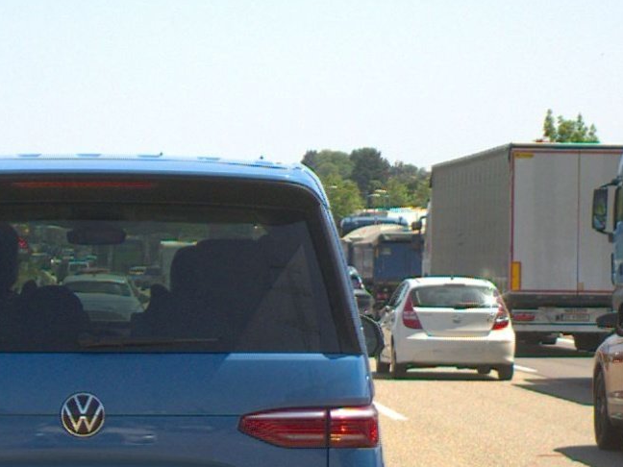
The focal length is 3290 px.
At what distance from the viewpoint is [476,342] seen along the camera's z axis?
155 feet

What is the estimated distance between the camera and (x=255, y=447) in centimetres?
958

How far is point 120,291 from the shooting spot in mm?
9517

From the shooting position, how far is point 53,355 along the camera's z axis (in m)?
9.57

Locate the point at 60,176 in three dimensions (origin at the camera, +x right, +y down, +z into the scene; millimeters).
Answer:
(-751, -171, 9807)

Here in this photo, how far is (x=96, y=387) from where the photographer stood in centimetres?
954

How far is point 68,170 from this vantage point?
9.96 m

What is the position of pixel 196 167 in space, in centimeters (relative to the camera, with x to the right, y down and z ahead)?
(-35, -20, 1003)

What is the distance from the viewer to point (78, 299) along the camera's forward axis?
9738 millimetres

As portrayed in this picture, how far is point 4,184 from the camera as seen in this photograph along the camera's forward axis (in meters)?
9.55

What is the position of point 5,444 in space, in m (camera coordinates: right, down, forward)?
(-0.89, 0.61, 9.51)

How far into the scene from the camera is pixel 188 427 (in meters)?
9.59
